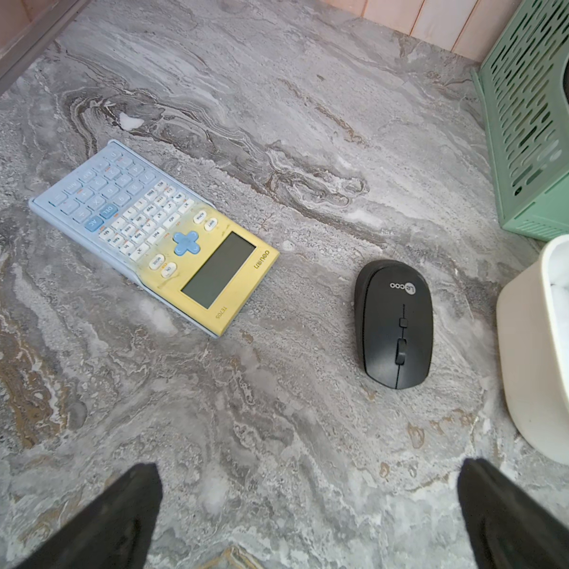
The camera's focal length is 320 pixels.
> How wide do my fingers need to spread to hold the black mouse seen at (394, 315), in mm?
Measured across, the black mouse seen at (394, 315) comes to 58 mm.
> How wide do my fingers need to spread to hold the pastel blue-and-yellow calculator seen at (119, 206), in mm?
Measured across, the pastel blue-and-yellow calculator seen at (119, 206) comes to 80 mm.
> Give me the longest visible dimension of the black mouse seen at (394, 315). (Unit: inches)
In the real world, the longest dimension of the black mouse seen at (394, 315) is about 3.5 in.
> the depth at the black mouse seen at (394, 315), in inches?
Relative to the camera, the black mouse seen at (394, 315) sits at a depth of 9.1 in.
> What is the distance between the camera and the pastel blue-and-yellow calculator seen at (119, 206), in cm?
The pastel blue-and-yellow calculator seen at (119, 206) has a depth from the camera of 23.3 cm.
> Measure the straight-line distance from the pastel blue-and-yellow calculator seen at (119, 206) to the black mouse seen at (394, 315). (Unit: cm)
The estimated distance from the black mouse seen at (394, 315) to the pastel blue-and-yellow calculator seen at (119, 206) is 21.3 cm.
